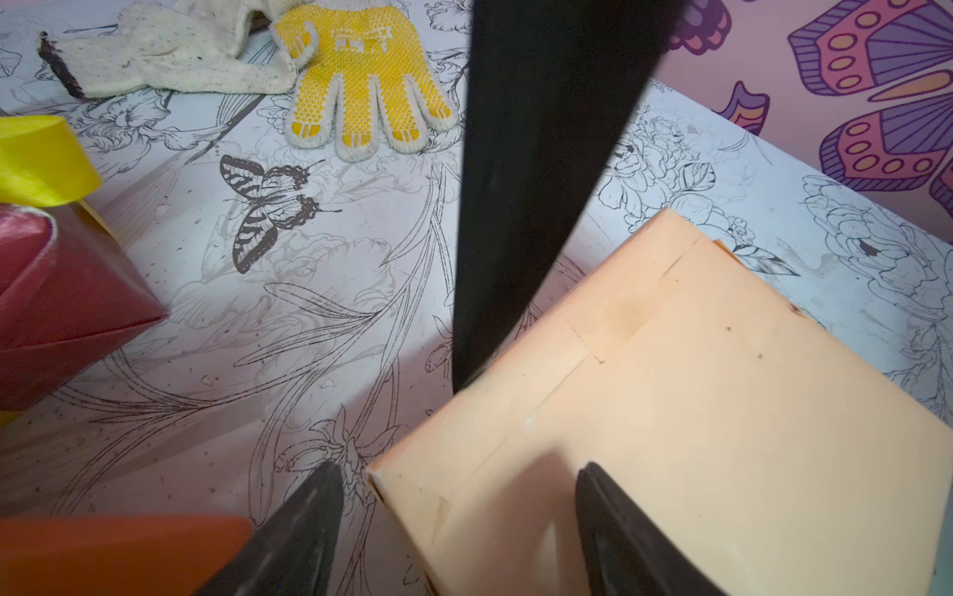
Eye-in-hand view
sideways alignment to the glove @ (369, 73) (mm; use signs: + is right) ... -74
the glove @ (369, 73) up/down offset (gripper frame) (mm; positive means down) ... -114
